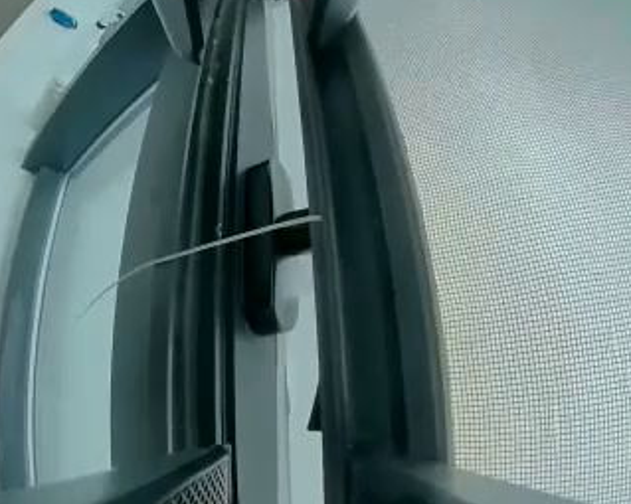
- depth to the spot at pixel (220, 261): 16.3 centimetres
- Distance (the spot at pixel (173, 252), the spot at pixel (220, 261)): 2.8 centimetres
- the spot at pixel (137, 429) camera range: 13.2 centimetres
